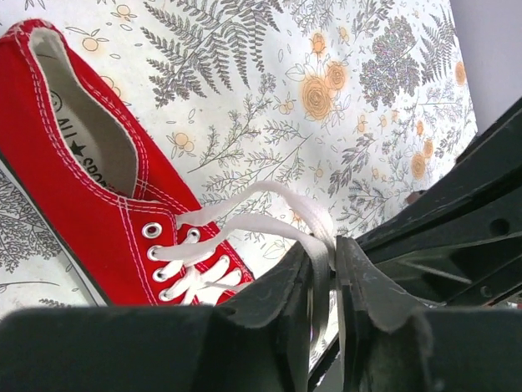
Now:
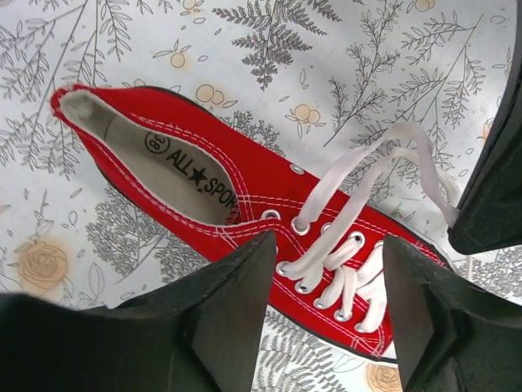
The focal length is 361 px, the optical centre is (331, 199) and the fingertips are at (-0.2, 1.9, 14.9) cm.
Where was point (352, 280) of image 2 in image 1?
[196, 281]
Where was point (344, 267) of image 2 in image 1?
[194, 268]
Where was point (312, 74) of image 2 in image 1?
[199, 116]
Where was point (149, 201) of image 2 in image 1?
[49, 142]
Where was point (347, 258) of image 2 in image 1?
[199, 261]
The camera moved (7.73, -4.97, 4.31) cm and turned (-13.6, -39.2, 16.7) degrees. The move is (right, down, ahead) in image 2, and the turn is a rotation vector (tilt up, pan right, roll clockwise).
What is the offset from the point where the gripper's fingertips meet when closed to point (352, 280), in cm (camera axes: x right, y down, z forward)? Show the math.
Same point in image 1: (196, 281)
Lens distortion: small
Without the rotation = (196, 281) rotated by (13.6, 39.2, -16.7) degrees = (467, 189)
Parallax in x = 467 − 352 = 115 px
Pixels from centre = 467 − 331 = 136 px
Depth = (focal length × move right − pixels from centre × move ahead) ÷ parallax = (361 × 7.73 − 136 × 4.31) ÷ 115 = (2790.53 − 586.16) ÷ 115 = 2204.37 ÷ 115 = 19.2 cm
Right of the camera = (x − centre x) × depth ÷ focal length = (352 − 331) × 19.2 ÷ 361 = 1.1 cm
Down from the camera = (y − centre y) × depth ÷ focal length = (280 − 199) × 19.2 ÷ 361 = 4.3 cm
Offset = (right, down, depth) − fingertips = (1.1, 4.3, 19.2) − (-0.2, 1.9, 14.9) = (1.3, 2.4, 4.3) cm
Between the fingers? no
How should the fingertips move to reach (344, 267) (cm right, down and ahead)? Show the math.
Same point in image 1: (194, 268)
Lens distortion: small
Without the rotation = (194, 268) rotated by (13.6, 39.2, -16.7) degrees = (462, 178)
Parallax in x = 462 − 344 = 118 px
Pixels from centre = 462 − 331 = 131 px
Depth = (focal length × move right − pixels from centre × move ahead) ÷ parallax = (361 × 7.73 − 131 × 4.31) ÷ 118 = (2790.53 − 564.61) ÷ 118 = 2225.92 ÷ 118 = 18.9 cm
Right of the camera = (x − centre x) × depth ÷ focal length = (344 − 331) × 18.9 ÷ 361 = 0.7 cm
Down from the camera = (y − centre y) × depth ÷ focal length = (267 − 199) × 18.9 ÷ 361 = 3.6 cm
Offset = (right, down, depth) − fingertips = (0.7, 3.6, 18.9) − (-0.2, 1.9, 14.9) = (0.9, 1.7, 4.0) cm
Between the fingers? no
